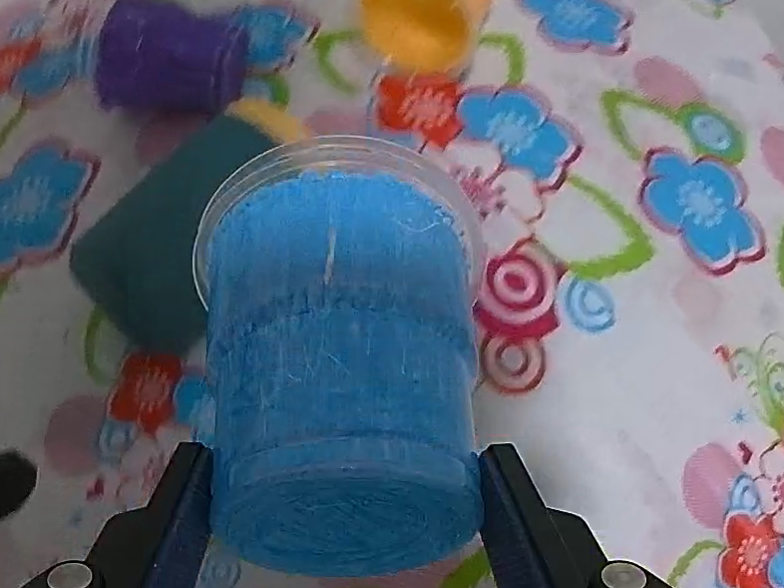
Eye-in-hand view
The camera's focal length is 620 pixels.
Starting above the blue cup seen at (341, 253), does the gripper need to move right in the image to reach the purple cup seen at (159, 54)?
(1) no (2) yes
1
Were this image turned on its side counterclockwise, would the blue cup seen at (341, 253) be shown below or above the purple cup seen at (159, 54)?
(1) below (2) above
2
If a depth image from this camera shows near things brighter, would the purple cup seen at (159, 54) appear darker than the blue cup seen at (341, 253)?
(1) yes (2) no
1
